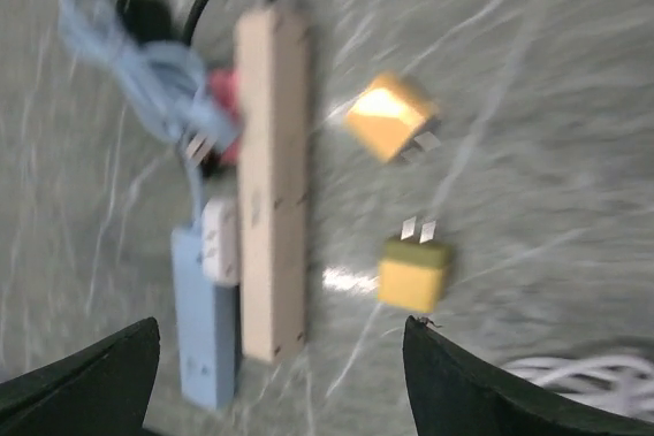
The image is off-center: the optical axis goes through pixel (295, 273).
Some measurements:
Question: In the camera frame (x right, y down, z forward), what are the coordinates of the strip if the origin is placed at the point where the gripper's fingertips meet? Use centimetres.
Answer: [-1.0, -8.0, 16.2]

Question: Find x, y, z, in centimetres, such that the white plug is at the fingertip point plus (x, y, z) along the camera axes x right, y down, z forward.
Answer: [-4.7, -4.2, 17.3]

